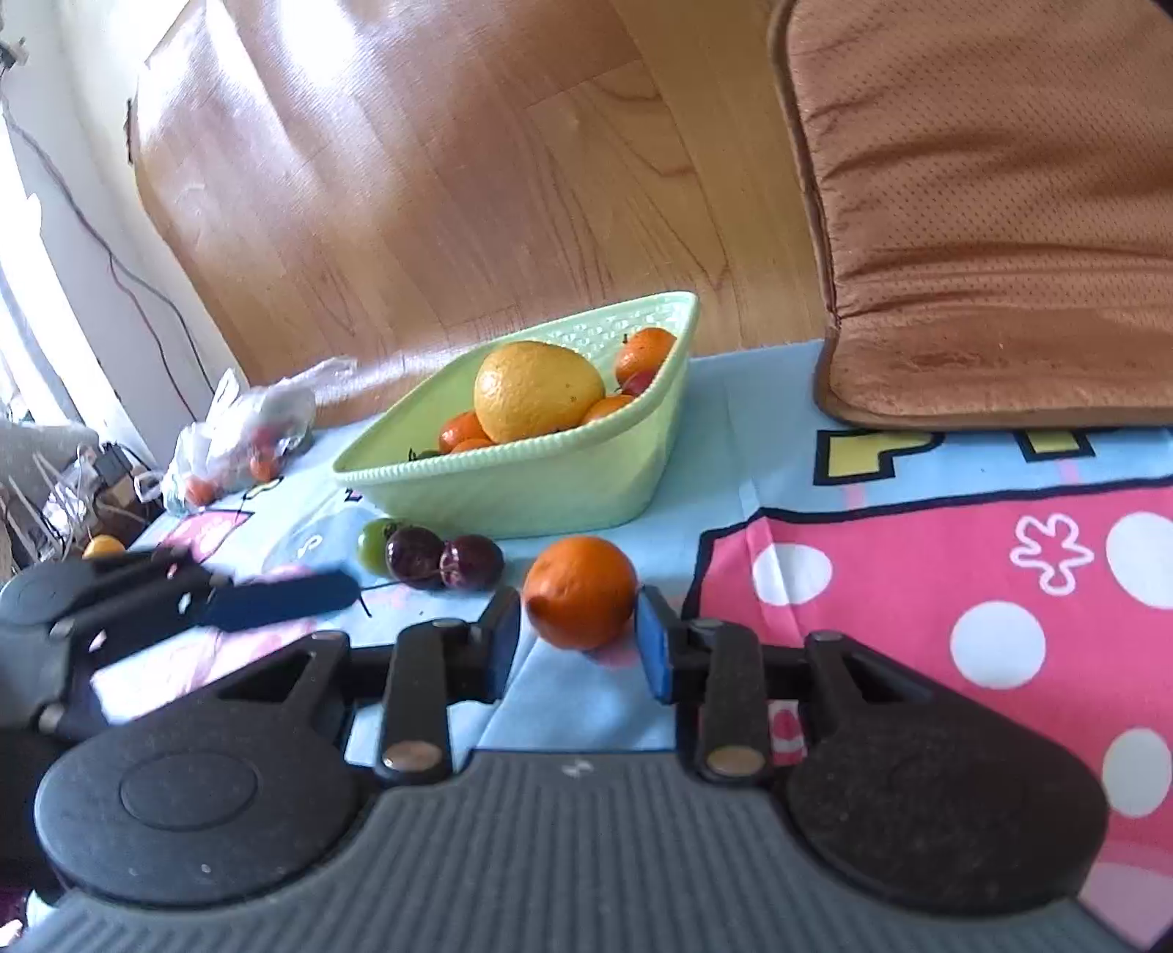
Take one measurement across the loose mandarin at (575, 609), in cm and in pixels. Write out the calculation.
True size: about 3.1 cm
Endpoints: (570, 650), (587, 536)
Apparent size = sqrt((587 - 570)^2 + (650 - 536)^2) = 115 px
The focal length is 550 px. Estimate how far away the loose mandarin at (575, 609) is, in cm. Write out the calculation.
Depth = focal length * true size / apparent size = 550 * 3.1 / 115 = 14.8 cm
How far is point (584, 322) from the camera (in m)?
0.337
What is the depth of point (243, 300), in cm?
59.0
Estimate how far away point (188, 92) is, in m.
0.386
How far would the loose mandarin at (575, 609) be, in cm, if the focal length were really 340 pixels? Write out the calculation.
Depth = focal length * true size / apparent size = 340 * 3.1 / 115 = 9.2 cm
